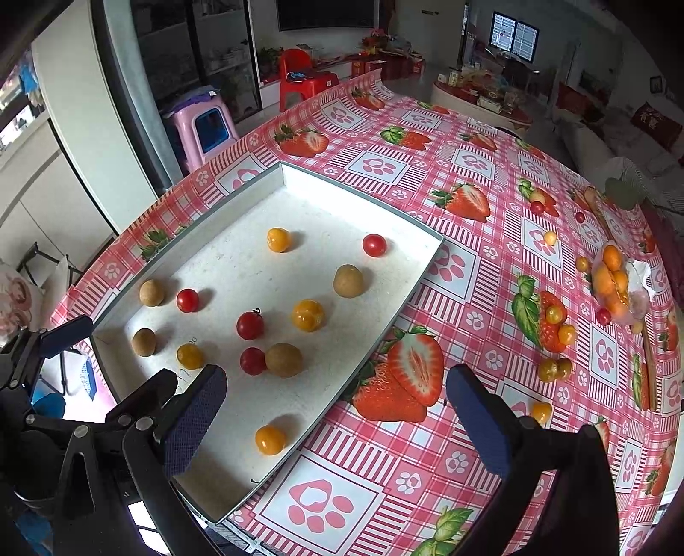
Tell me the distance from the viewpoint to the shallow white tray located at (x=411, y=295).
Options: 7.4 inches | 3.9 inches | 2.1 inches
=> 7.4 inches
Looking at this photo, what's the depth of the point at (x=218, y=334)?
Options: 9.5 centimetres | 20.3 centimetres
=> 20.3 centimetres
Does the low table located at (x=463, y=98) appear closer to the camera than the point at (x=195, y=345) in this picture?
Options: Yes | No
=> No
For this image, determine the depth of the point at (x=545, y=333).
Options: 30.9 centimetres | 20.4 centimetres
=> 20.4 centimetres
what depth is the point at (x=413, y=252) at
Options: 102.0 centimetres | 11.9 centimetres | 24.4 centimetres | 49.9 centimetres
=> 24.4 centimetres
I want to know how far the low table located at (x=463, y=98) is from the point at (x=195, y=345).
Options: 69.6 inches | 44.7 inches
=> 69.6 inches
